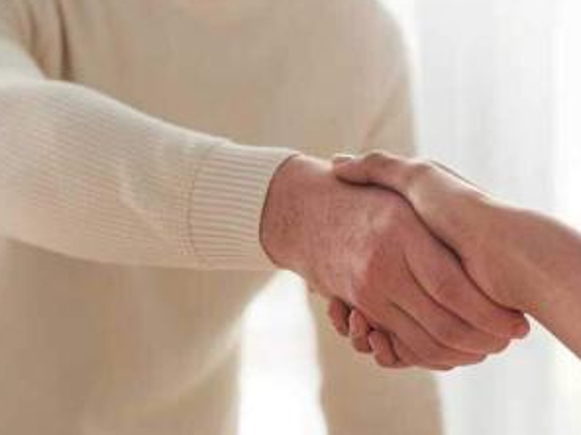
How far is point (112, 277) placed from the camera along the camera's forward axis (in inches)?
79.5

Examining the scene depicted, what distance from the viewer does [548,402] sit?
309 cm

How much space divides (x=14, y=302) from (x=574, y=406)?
53.4 inches

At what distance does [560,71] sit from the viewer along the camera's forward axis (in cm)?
310

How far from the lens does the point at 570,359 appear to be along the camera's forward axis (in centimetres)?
310

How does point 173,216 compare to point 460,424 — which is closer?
point 173,216

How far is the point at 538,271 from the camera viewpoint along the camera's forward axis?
132 cm

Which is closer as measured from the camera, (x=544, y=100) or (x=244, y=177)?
(x=244, y=177)

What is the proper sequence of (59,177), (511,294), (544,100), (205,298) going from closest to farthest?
(511,294), (59,177), (205,298), (544,100)

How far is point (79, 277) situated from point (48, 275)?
36 mm

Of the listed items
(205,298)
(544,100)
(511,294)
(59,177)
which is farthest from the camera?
(544,100)

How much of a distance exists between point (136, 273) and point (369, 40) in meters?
0.42

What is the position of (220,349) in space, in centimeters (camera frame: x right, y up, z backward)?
(-8, -15, -210)

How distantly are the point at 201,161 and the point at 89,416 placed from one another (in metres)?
0.48

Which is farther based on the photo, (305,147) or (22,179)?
(305,147)

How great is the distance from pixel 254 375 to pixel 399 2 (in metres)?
0.67

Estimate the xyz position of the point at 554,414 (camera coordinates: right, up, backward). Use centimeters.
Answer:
(44, -33, -309)

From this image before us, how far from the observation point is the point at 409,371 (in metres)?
2.09

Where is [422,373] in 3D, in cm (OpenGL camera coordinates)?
(15, -17, -209)

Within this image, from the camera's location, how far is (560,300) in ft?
4.18

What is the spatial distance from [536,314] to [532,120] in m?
1.80

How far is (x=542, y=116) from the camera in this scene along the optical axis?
3.09 meters

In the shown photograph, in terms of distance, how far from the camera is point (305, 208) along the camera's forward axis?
1.62 metres
